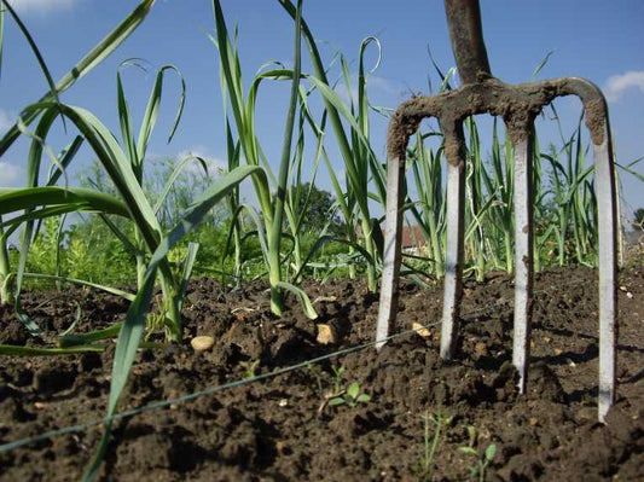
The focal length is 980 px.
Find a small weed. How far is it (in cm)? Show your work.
Position in the image: (342, 393)
Opposite edges: (326, 393), (370, 396)
Size in pixels = sqrt((370 - 326)^2 + (396 - 393)^2) = 44 px
Physical size: about 3.7 cm
Distance = focal length * physical size / size in pixels = 980 * 3.7 / 44 = 82.4 cm
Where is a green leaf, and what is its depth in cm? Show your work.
Position in the image: (148, 294)
Opposite edges: (85, 477), (237, 168)
Size in pixels = sqrt((237 - 85)^2 + (477 - 168)^2) = 344 px
Physical size: about 25.8 cm
Distance = focal length * physical size / size in pixels = 980 * 25.8 / 344 = 73.5 cm
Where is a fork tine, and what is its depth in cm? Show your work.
Position in the image: (603, 227)
Opposite edges: (591, 82), (603, 420)
Size in pixels = sqrt((603 - 591)^2 + (420 - 82)^2) = 338 px
Physical size: about 28.4 cm
Distance = focal length * physical size / size in pixels = 980 * 28.4 / 338 = 82.3 cm
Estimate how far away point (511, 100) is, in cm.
89.0
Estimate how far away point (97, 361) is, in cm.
86.9
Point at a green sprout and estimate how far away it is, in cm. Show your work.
Position in the image: (350, 396)
Opposite edges: (329, 401), (369, 395)
Size in pixels = sqrt((369 - 329)^2 + (401 - 395)^2) = 40 px
Physical size: about 3.4 cm
Distance = focal length * physical size / size in pixels = 980 * 3.4 / 40 = 83.3 cm
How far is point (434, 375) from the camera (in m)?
0.874
